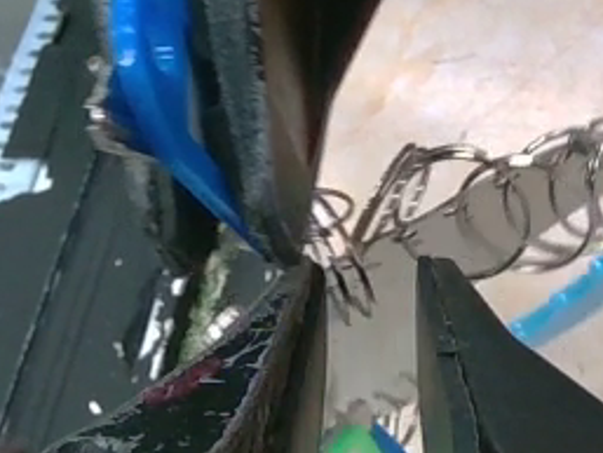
Q: distance from camera to pixel (x=191, y=226)? No need to be exact.
A: 5 inches
Q: Between pixel (x=367, y=111) and pixel (x=597, y=421), which is at greater depth?
[1] pixel (x=367, y=111)
[2] pixel (x=597, y=421)
A: 1
Q: Tell me the distance from the camera to pixel (x=224, y=414).
[1] 11 inches
[2] 6 inches
[3] 3 inches
[4] 2 inches
A: 3
Q: If I'm looking through this camera, how far away is pixel (x=17, y=158)?
[1] 18 inches
[2] 33 inches
A: 1
Q: Distance of pixel (x=275, y=195) from the lens?
[1] 7 inches
[2] 12 inches
[3] 3 inches
[4] 4 inches
A: 4
Q: How far off is pixel (x=397, y=118) from whoever took this picture?
[1] 35 inches
[2] 16 inches
A: 2
Q: Distance between pixel (x=367, y=111) and pixel (x=17, y=158) please
[1] 4 inches
[2] 7 inches
A: 2
